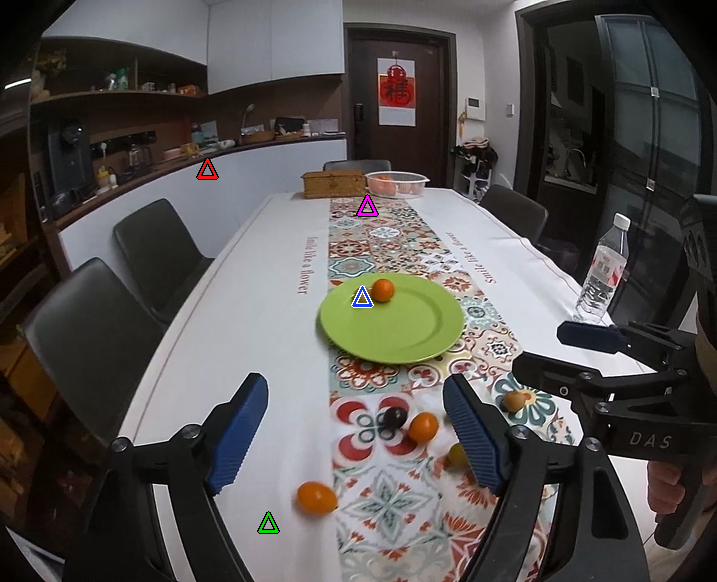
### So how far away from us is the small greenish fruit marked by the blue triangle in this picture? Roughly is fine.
About 44 centimeters.

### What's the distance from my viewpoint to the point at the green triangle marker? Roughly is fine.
About 19 centimeters.

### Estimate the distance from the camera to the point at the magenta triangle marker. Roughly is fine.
About 95 centimeters.

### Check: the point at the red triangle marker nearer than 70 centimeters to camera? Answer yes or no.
No.

